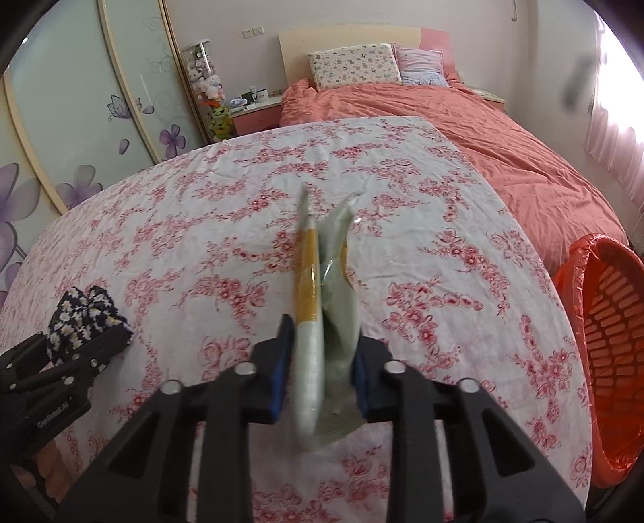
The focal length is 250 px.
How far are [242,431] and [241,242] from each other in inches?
5.99

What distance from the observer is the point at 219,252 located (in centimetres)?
18.3

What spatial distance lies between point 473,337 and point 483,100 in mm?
1978

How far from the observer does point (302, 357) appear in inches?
3.40

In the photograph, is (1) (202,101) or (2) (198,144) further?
(2) (198,144)

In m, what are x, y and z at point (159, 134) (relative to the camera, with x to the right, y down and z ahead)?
(-1.125, -0.897, 1.290)

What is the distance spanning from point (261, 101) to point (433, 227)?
6.525ft

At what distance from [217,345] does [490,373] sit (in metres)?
0.15

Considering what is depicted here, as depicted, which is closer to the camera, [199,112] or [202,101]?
[202,101]

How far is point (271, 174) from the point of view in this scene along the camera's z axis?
0.25 meters

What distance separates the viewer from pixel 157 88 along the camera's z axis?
3.828 feet

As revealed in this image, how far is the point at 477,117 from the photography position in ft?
3.27

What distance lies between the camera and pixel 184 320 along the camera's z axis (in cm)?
14.6

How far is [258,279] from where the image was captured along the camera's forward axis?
0.525 ft

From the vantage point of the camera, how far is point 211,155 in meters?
0.32

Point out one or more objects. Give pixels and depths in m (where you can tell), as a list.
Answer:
- crinkled snack wrapper (323,289): 0.108 m
- orange basket (611,334)

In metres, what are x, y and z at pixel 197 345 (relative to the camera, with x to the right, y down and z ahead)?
(-0.075, 0.051, 0.133)

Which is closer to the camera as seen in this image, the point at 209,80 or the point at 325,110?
the point at 325,110
